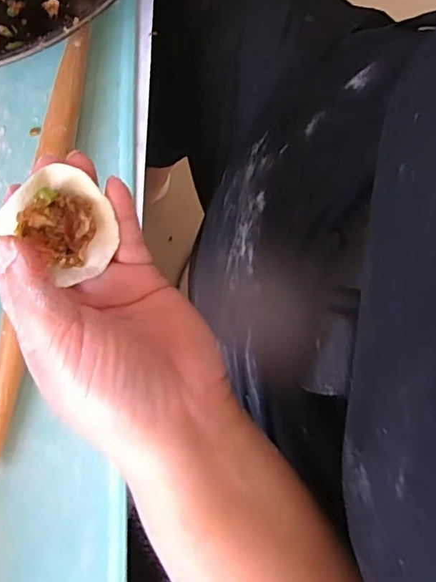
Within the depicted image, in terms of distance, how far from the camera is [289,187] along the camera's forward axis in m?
0.315

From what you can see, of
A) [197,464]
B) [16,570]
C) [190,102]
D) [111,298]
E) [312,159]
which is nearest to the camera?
[197,464]

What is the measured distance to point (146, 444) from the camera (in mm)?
210

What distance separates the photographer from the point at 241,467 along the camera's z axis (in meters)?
0.230

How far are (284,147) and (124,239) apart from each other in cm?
14.1

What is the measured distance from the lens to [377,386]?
0.676 feet

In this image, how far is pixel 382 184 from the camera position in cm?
22.1

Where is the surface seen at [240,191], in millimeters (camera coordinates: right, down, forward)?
(13, -69, 344)

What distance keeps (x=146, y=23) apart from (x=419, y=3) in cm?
85.1

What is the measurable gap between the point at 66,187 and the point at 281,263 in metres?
0.134

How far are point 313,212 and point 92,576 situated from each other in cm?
26.8

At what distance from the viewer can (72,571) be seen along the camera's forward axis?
36.7 centimetres

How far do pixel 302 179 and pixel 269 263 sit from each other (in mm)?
53

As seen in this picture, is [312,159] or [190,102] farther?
[190,102]

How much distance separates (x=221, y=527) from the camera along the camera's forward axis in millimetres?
217

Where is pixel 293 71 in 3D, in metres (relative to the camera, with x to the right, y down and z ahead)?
(0.057, -0.173, 0.394)

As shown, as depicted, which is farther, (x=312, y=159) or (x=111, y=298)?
(x=312, y=159)

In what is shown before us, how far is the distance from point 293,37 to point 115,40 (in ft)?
0.490

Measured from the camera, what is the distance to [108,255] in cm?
24.6

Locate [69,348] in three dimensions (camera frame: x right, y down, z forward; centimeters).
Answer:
(-5.7, 1.9, 19.9)

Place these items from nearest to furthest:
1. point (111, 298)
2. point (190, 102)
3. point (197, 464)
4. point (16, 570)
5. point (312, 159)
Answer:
point (197, 464) < point (111, 298) < point (312, 159) < point (16, 570) < point (190, 102)

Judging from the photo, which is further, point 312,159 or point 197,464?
point 312,159

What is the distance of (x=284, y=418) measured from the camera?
29.7 cm
